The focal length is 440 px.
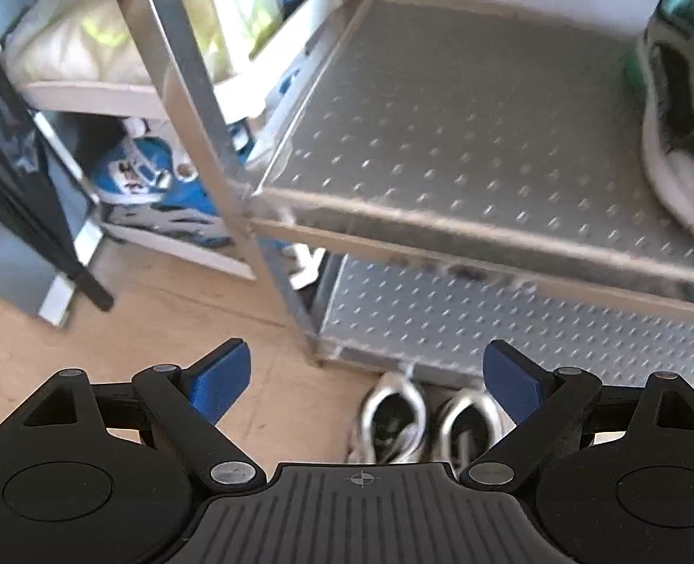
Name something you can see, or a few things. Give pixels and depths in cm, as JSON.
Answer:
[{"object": "metal rack", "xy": [476, 229], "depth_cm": 23.9}, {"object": "white sneakers", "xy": [395, 421], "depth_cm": 42.1}]

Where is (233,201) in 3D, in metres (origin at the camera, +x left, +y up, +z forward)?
(0.067, 0.047, 0.248)

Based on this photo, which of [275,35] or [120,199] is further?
[120,199]

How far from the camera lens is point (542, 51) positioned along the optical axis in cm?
31.7

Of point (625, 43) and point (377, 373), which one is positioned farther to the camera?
point (377, 373)

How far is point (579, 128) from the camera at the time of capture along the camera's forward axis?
0.885 ft

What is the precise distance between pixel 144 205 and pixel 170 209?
0.04 meters

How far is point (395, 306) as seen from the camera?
504mm

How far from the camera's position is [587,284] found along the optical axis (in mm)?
218

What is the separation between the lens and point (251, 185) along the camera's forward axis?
27.0cm

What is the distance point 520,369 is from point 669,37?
1.001ft

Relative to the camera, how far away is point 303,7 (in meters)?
0.31

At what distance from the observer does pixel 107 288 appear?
0.62 meters

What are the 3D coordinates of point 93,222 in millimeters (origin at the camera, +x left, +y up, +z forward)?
(403, 86, 609)

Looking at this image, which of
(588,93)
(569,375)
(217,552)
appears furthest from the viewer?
(588,93)

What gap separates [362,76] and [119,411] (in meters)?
0.30

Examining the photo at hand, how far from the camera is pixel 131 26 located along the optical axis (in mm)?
144

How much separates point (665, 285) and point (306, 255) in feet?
1.22
